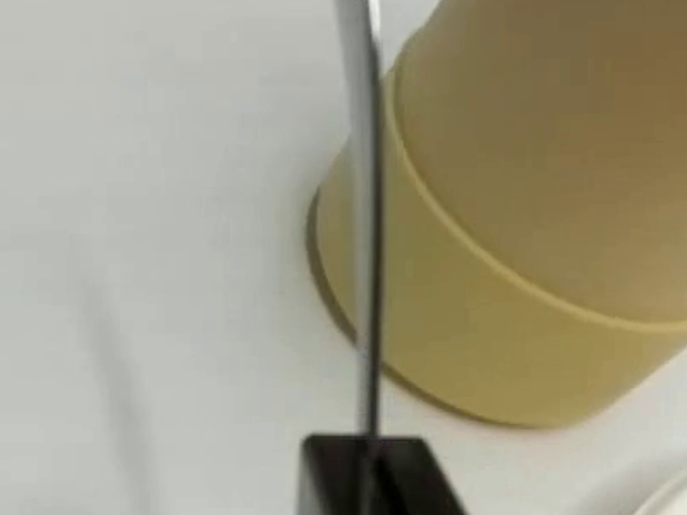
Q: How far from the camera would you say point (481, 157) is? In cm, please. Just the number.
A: 27.1
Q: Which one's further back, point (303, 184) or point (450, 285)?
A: point (303, 184)
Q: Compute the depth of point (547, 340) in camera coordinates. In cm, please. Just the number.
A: 28.7
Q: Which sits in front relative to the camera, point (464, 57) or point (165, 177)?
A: point (464, 57)
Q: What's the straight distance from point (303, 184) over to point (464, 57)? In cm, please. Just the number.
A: 7.7
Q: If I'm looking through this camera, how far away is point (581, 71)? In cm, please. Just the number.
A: 24.9
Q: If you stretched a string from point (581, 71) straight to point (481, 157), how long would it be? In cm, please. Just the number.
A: 3.0
